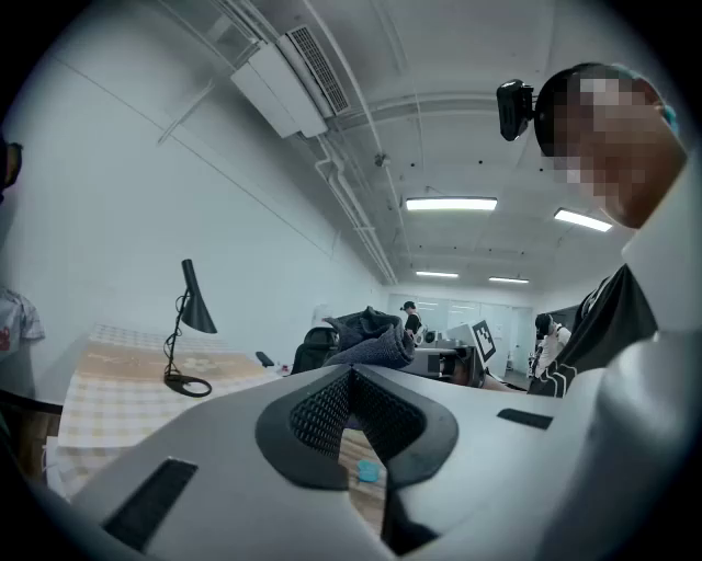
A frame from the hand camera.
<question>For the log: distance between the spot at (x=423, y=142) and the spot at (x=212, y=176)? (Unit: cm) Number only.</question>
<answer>260.7</answer>
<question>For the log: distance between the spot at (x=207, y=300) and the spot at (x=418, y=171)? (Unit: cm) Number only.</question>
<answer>332.8</answer>
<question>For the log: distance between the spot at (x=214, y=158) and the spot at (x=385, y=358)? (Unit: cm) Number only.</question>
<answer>190.0</answer>
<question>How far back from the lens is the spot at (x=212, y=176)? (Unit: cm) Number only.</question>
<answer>103.8</answer>
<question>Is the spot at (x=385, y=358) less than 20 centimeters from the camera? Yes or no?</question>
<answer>Yes.</answer>
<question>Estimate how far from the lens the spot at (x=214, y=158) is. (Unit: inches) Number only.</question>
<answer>39.5</answer>
